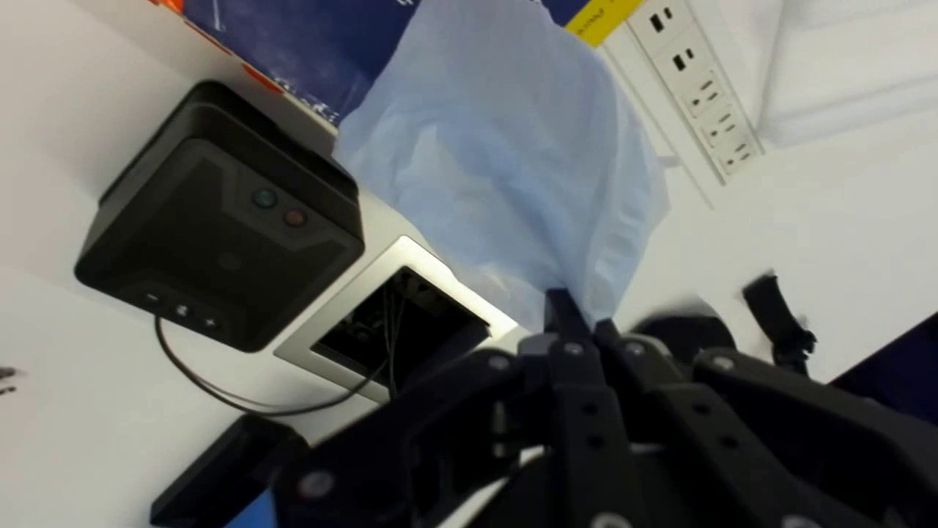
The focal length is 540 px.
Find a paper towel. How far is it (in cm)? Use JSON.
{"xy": [506, 146], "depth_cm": 15.5}
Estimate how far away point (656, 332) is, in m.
0.554
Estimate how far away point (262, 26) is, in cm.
26.4
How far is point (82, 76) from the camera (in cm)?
30.2
